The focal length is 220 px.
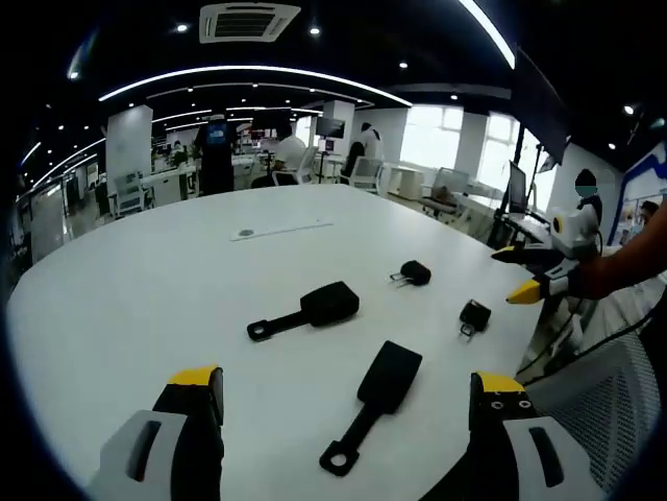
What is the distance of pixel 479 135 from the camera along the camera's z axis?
3.54 m

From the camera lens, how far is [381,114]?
5.25 meters

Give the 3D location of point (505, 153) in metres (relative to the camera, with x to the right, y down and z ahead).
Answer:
(3.457, -2.488, 3.349)

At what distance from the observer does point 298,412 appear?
181mm

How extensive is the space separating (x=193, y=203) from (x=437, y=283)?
899mm

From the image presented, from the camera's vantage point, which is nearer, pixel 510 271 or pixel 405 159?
pixel 510 271

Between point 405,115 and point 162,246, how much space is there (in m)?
6.31

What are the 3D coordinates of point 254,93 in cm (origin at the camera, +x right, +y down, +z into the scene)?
(-246.0, -477.1, 420.4)

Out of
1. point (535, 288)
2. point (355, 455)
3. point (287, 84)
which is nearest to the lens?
point (355, 455)

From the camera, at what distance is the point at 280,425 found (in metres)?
0.17

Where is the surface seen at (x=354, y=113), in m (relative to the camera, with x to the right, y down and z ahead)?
(0.298, -4.982, 5.786)

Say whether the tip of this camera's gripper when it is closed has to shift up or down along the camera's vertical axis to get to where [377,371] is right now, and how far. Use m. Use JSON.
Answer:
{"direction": "down", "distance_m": 0.043}

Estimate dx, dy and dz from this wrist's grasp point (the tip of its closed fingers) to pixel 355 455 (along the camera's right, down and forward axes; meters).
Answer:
(0.006, 0.106, 0.029)

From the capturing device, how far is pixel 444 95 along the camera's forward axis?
369.1 centimetres

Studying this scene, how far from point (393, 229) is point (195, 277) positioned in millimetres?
536

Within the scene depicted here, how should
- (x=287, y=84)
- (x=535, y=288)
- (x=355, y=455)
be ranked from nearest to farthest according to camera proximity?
(x=355, y=455)
(x=535, y=288)
(x=287, y=84)

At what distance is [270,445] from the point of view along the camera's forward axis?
14.5 centimetres

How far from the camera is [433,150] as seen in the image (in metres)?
4.62

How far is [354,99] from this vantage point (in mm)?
4884

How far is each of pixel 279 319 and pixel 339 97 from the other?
22.204 ft

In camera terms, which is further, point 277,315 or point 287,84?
point 287,84

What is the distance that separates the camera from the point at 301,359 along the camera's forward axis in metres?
0.24

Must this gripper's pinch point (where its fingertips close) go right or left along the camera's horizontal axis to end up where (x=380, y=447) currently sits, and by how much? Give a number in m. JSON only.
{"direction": "right", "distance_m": 0.030}

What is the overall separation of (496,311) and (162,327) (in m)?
0.57

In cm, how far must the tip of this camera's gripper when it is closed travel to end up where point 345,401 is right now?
11.3

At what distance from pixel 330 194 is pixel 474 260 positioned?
64.3cm
